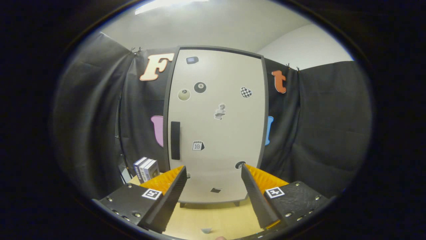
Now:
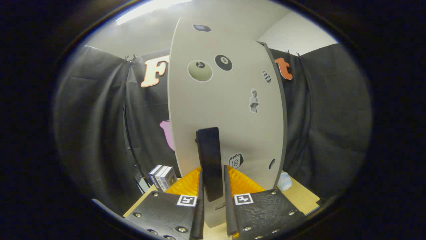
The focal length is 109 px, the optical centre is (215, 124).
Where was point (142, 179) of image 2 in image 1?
[125, 169]
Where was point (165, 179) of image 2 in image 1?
[148, 171]
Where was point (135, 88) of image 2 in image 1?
[134, 80]
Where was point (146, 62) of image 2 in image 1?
[149, 57]
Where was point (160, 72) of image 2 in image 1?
[160, 69]
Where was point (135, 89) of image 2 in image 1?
[134, 81]
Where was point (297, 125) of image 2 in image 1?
[281, 136]
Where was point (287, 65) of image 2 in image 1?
[284, 78]
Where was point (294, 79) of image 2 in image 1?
[287, 93]
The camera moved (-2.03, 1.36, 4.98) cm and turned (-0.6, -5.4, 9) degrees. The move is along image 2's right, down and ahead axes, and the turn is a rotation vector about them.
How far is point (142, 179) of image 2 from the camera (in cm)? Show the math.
Same point in image 1: (125, 169)
Lens distortion: too large to triangulate
Depth ≈ 67.7 cm
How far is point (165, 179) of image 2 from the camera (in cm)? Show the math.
Same point in image 1: (148, 171)
Lens distortion: too large to triangulate
Depth ≈ 47.7 cm
